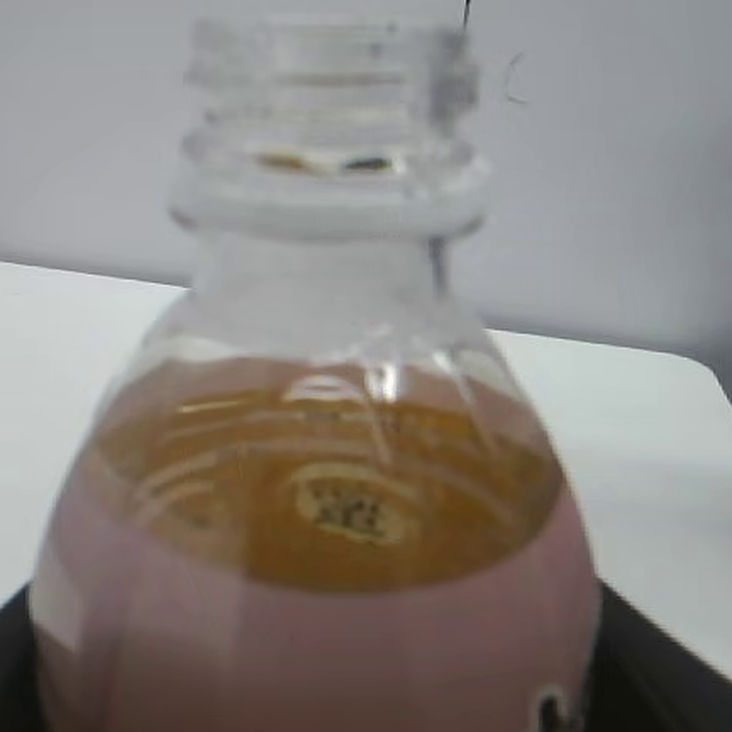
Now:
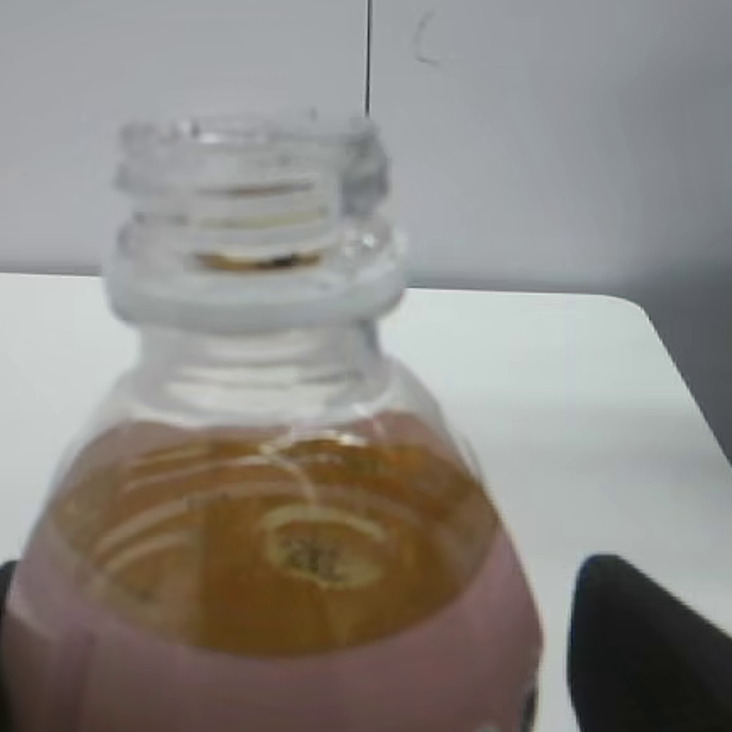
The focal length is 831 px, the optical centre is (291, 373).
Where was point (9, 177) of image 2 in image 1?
[85, 177]
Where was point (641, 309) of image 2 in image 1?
[710, 371]
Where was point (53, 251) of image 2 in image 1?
[119, 254]
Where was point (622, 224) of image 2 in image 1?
[700, 282]
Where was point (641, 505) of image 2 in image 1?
[700, 571]
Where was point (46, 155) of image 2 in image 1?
[124, 159]
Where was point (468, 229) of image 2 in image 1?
[538, 272]
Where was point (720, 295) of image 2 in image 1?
out of view
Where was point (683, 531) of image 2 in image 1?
out of view
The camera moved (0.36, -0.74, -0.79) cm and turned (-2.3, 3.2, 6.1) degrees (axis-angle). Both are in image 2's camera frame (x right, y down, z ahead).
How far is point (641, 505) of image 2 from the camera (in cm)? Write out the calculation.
Same point in image 1: (700, 571)
Lens distortion: small
With the camera's turn undone = (700, 571) rotated by (2.3, -3.2, -6.1) degrees = (657, 491)
Parallax in x = 657 - 641 = 16 px
Pixels from centre = 657 - 291 = 366 px
Depth = (focal length * move right - pixels from centre * move ahead) / parallax = (831 * 0.36 - 366 * (-0.79)) / 16 = (299.16 - (-289.14)) / 16 = 588.3 / 16 = 36.8 cm
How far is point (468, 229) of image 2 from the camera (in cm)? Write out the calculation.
Same point in image 1: (538, 272)
Lens distortion: small
With the camera's turn undone = (538, 272) rotated by (2.3, -3.2, -6.1) degrees = (476, 217)
Parallax in y = 217 - 229 = -12 px
Pixels from centre = 217 - 373 = -156 px
Depth = (focal length * move down - pixels from centre * move ahead) / parallax = (831 * (-0.74) - (-156) * (-0.79)) / (-12) = (-614.94 - 123.24) / (-12) = -738.18 / (-12) = 61.5 cm
